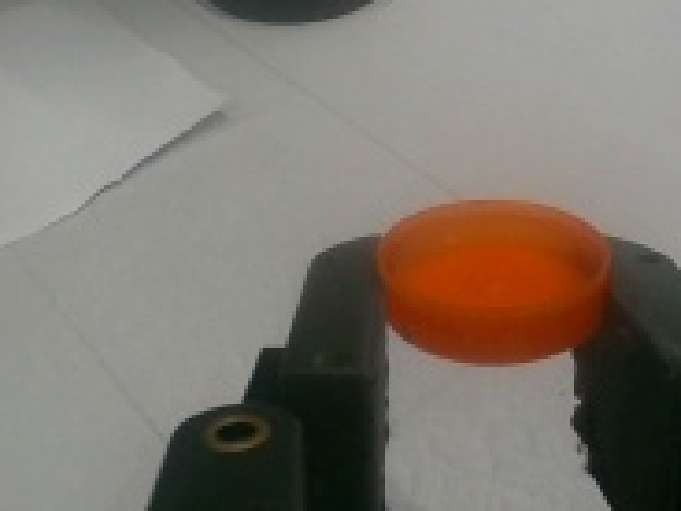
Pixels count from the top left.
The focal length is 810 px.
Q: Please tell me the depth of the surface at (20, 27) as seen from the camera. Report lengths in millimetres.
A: Close to 273 mm.
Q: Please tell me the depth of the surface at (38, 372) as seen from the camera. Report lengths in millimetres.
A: Close to 176 mm.
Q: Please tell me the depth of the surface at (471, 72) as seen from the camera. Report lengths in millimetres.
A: Close to 240 mm.
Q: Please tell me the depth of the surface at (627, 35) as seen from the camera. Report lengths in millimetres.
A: Close to 249 mm.
